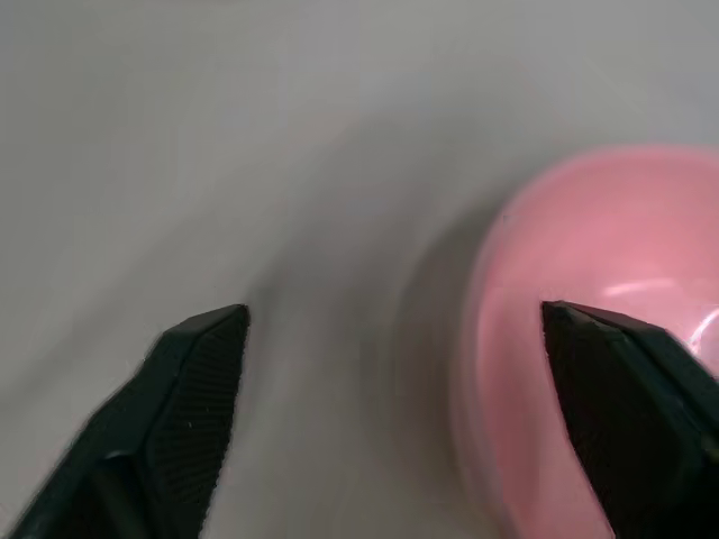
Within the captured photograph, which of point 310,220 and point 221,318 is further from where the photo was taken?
point 310,220

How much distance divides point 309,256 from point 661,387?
110 mm

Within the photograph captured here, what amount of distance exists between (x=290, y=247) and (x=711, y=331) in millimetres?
140

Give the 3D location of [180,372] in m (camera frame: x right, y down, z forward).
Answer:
(-0.027, 0.016, 0.068)

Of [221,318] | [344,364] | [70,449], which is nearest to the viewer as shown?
[70,449]

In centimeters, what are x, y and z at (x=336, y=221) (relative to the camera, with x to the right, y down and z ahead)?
(-0.6, -1.7, 16.2)

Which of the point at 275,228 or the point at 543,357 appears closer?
the point at 543,357

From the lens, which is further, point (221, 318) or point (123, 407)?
point (221, 318)

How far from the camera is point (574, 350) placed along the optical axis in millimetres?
85

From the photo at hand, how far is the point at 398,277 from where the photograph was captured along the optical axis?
6.12 inches

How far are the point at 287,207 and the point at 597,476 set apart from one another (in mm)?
123

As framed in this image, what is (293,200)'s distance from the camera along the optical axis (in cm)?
16.3

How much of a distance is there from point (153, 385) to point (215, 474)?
0.93 inches

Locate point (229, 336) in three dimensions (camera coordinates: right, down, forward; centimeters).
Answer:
(-2.5, 1.3, 8.8)

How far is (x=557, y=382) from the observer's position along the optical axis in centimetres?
9.3

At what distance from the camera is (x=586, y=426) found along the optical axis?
0.261 feet

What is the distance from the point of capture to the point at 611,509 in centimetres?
7.1

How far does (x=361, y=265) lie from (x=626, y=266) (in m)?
0.083

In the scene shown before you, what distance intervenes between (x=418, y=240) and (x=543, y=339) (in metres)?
0.070

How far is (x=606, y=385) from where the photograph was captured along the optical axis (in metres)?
0.073

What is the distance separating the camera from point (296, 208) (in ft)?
0.531

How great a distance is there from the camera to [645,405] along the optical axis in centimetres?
6.4

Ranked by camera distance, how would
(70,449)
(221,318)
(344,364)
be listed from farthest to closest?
(344,364) > (221,318) > (70,449)
